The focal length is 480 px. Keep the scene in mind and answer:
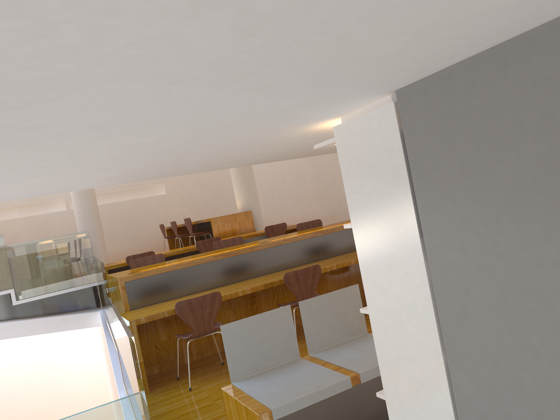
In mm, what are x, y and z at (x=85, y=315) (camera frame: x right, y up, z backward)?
(-2825, -1530, -7048)

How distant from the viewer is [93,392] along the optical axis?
34.2 feet

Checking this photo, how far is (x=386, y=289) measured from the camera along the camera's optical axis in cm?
169

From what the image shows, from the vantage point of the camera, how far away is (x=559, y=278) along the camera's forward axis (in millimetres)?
1123

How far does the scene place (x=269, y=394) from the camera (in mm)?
2464

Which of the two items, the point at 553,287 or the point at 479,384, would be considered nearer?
the point at 553,287

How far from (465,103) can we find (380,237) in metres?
0.57

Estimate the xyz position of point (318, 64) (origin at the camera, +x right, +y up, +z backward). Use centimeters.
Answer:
(8, 31, -103)

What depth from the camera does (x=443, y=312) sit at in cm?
147

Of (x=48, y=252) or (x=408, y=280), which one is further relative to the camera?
(x=48, y=252)

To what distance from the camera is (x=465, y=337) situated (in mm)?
1409

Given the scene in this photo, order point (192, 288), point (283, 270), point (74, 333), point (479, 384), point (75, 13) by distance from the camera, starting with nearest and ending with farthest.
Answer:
point (75, 13) → point (479, 384) → point (192, 288) → point (283, 270) → point (74, 333)

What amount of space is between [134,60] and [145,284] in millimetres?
3906

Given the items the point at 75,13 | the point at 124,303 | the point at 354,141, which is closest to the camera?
the point at 75,13

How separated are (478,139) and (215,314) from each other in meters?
3.04

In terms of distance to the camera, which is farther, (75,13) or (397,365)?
(397,365)

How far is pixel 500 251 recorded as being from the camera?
1.25m

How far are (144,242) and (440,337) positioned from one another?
10303 mm

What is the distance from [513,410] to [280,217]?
399 inches

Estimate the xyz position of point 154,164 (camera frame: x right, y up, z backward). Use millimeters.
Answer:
(-538, 196, -2079)

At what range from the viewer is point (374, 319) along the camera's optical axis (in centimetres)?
179

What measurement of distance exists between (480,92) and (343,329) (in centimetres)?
217

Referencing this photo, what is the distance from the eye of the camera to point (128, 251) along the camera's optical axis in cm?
1097
